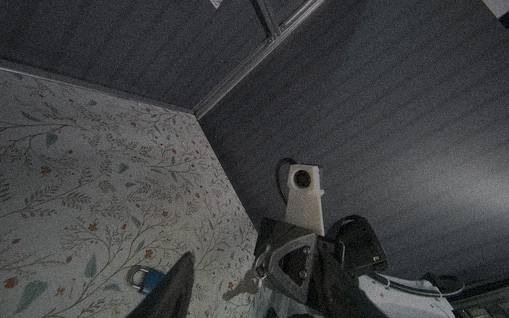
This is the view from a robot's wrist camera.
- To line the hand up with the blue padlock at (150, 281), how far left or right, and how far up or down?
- 18.5 cm left; 23.8 cm down
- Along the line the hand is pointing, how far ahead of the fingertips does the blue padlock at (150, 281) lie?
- 13.5 cm
